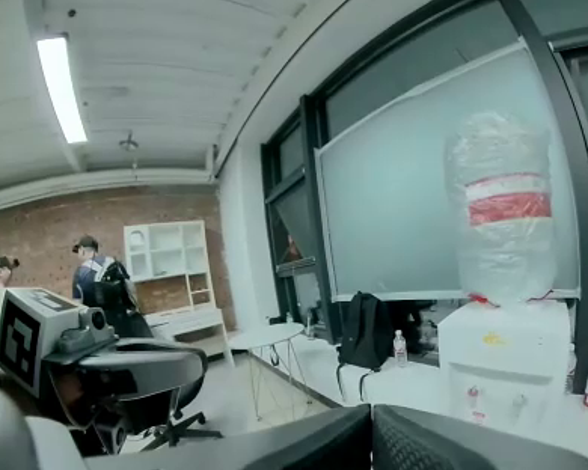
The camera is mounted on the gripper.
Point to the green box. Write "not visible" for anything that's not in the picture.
not visible

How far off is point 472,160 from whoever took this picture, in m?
0.43 meters

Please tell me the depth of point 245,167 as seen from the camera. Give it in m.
3.19 meters

